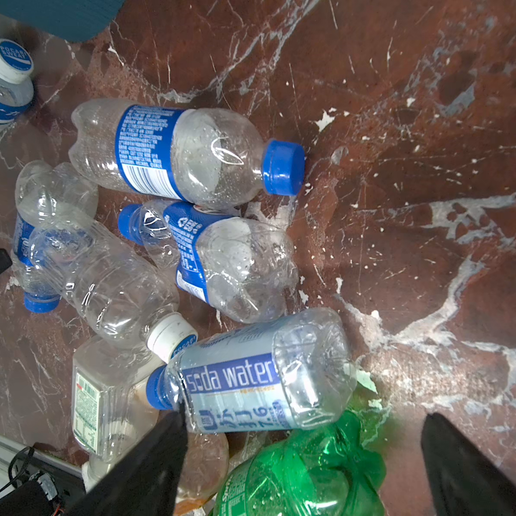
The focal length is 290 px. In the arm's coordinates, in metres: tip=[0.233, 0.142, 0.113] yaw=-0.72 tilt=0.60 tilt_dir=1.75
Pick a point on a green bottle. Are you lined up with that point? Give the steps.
Green bottle: at (315, 473)
Going straight down, the gripper lands at: (374, 327)
Offset right in the image ≈ -0.018 m
Offset up in the image ≈ -0.065 m
Image right, in the arm's axes = (cos(yaw), sin(yaw)) = (cos(-0.72), sin(-0.72)) = (0.752, -0.659)
Image up, in the arm's axes = (-sin(yaw), cos(yaw)) = (0.659, 0.752)
Move = offset right × image right + offset up × image up = -0.018 × (0.752, -0.659) + (-0.065) × (0.659, 0.752) = (-0.056, -0.037) m
Target = tip + move = (0.233, 0.142) + (-0.056, -0.037) = (0.177, 0.105) m
Length of the move = √((-0.056)² + (-0.037)²) = 0.067 m
Lined up (within 0.02 m)? 0.067 ≥ 0.02, so no
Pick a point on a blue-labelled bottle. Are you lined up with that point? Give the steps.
Blue-labelled bottle: at (200, 157)
Going straight down, the gripper lands at: (374, 327)
Offset right in the image ≈ -0.090 m
Offset up in the image ≈ 0.097 m
Image right, in the arm's axes = (cos(yaw), sin(yaw)) = (cos(-0.72), sin(-0.72)) = (0.752, -0.659)
Image up, in the arm's axes = (-sin(yaw), cos(yaw)) = (0.659, 0.752)
Move = offset right × image right + offset up × image up = -0.090 × (0.752, -0.659) + 0.097 × (0.659, 0.752) = (-0.004, 0.132) m
Target = tip + move = (0.233, 0.142) + (-0.004, 0.132) = (0.229, 0.274) m
Length of the move = √((-0.004)² + 0.132²) = 0.132 m
Lined up (within 0.02 m)? 0.132 ≥ 0.02, so no
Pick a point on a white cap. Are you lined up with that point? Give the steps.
White cap: at (7, 58)
Going straight down, the gripper lands at: (374, 327)
Offset right in the image ≈ -0.345 m
Offset up in the image ≈ 0.210 m
Image right, in the arm's axes = (cos(yaw), sin(yaw)) = (cos(-0.72), sin(-0.72)) = (0.752, -0.659)
Image up, in the arm's axes = (-sin(yaw), cos(yaw)) = (0.659, 0.752)
Move = offset right × image right + offset up × image up = -0.345 × (0.752, -0.659) + 0.210 × (0.659, 0.752) = (-0.121, 0.385) m
Target = tip + move = (0.233, 0.142) + (-0.121, 0.385) = (0.112, 0.527) m
Length of the move = √((-0.121)² + 0.385²) = 0.404 m
Lined up (within 0.02 m)? 0.404 ≥ 0.02, so no
